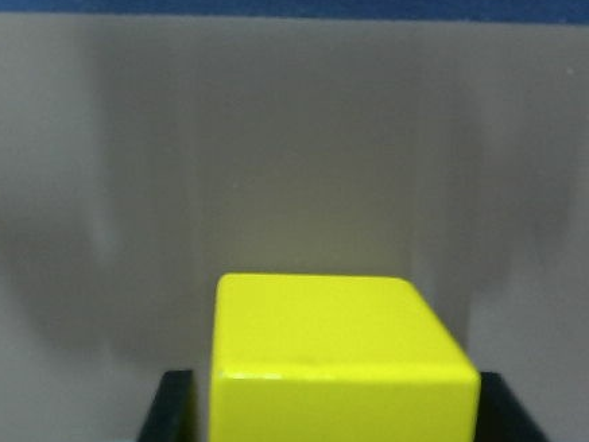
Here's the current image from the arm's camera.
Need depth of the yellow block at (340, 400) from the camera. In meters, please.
0.120 meters
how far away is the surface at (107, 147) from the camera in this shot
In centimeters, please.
15.6 centimeters
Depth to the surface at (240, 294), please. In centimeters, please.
15.4 centimeters
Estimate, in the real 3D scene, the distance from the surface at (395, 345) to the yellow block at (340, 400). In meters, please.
0.018 meters
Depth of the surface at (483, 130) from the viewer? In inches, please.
6.4 inches
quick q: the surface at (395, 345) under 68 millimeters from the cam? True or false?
false
